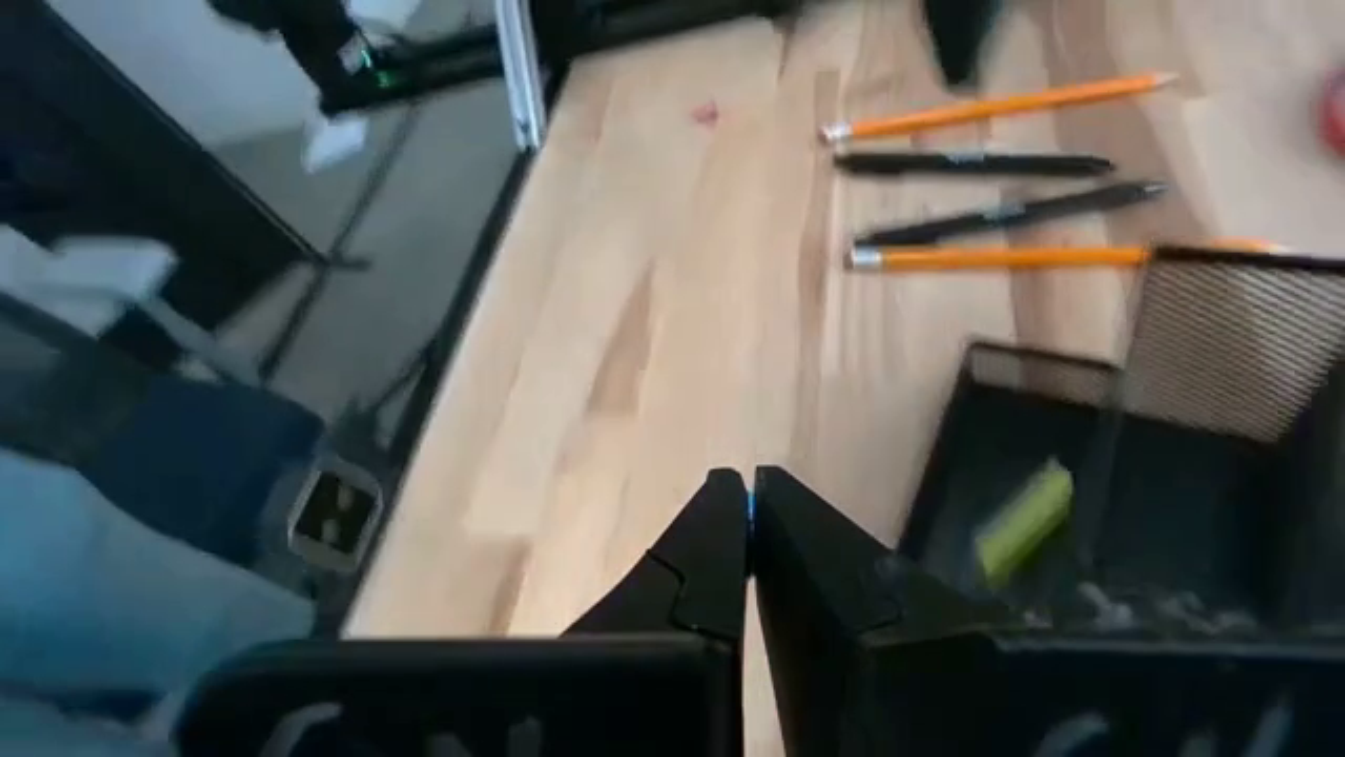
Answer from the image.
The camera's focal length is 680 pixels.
- In the wrist camera image, which vertical direction is the yellow eraser near (1035, 514) from the orange pencil near (1114, 87)? Reply with down or up.
- Down.
- left or right: which way must the yellow eraser near (1035, 514) shift to be centred horizontally in the frame?
- Left.
